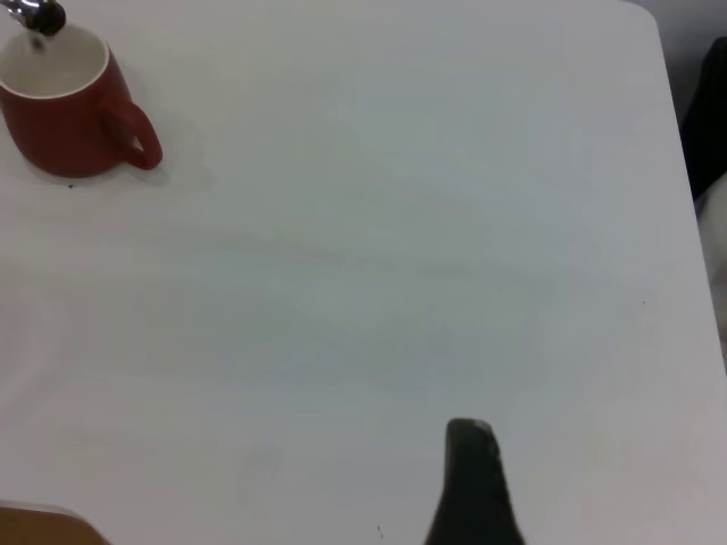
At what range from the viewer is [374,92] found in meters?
0.623

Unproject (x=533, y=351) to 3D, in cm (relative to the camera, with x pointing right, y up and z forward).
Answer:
(12.9, -5.4, 50.7)

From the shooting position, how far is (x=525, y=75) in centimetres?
64.6

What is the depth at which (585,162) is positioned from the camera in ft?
1.965

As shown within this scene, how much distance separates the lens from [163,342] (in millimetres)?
492

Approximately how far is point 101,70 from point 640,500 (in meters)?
0.475

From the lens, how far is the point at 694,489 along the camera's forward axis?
46.4 centimetres

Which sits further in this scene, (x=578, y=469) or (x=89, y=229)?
(x=89, y=229)

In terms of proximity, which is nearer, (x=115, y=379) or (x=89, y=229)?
(x=115, y=379)

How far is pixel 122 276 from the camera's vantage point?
1.690ft

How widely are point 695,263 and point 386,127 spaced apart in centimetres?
27.6

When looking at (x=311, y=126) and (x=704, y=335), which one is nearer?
(x=704, y=335)

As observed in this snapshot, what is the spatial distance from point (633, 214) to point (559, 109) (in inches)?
4.77

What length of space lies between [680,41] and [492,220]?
380mm

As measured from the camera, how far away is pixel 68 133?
1.665ft

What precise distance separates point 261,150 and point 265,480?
27.5cm

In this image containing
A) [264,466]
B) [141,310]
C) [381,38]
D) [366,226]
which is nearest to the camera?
[264,466]

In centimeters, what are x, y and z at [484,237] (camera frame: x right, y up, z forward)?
(10.2, 3.3, 55.4)

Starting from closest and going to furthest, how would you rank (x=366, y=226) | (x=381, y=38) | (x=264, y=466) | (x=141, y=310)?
(x=264, y=466)
(x=141, y=310)
(x=366, y=226)
(x=381, y=38)

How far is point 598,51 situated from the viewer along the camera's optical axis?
0.668m

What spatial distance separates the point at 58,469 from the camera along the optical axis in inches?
17.47

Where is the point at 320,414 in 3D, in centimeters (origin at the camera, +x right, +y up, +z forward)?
(-2.5, -9.4, 47.3)

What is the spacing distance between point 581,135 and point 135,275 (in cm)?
39.5
